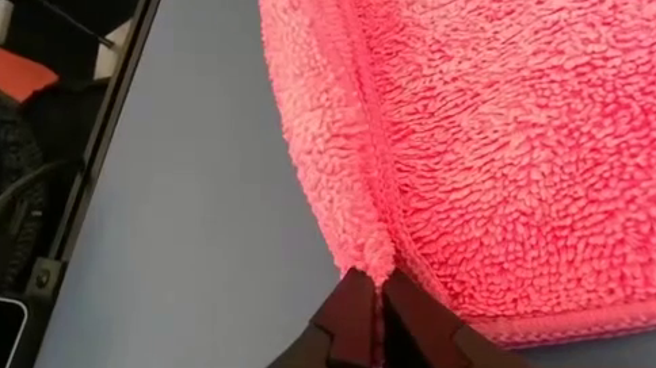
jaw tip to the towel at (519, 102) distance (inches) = 2.5
